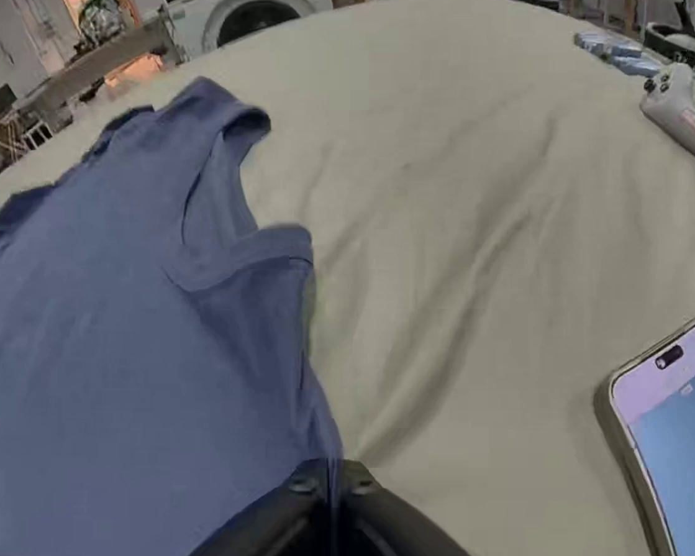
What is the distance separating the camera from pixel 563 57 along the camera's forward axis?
328 millimetres

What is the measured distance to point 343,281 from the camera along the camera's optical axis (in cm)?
16.4

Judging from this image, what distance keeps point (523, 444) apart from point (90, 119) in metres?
1.041

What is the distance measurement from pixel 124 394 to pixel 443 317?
19.4cm

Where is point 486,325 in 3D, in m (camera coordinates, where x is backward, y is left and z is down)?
(-0.133, -0.056, 0.018)

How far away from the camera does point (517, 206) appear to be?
0.562ft

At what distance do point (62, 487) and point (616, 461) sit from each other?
0.293 meters

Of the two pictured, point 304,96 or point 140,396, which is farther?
point 304,96

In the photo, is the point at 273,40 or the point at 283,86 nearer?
the point at 283,86

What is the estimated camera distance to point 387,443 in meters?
0.113

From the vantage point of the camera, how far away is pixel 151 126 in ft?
1.120

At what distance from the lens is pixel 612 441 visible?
0.304 feet

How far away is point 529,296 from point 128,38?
163.5 centimetres

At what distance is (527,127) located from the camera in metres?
0.221

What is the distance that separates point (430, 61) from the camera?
13.59 inches

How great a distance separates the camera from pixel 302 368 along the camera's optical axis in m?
0.147

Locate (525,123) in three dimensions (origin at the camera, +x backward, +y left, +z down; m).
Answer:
(-0.226, -0.131, -0.116)

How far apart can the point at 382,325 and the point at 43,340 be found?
0.977 ft

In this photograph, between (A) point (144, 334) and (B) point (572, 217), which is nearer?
(B) point (572, 217)

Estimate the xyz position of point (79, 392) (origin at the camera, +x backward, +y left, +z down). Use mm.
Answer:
(-193, 190, 77)

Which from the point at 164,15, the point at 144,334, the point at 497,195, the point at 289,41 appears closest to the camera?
the point at 497,195

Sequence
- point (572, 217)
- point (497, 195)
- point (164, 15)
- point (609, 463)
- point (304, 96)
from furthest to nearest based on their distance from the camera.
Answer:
1. point (164, 15)
2. point (304, 96)
3. point (497, 195)
4. point (572, 217)
5. point (609, 463)
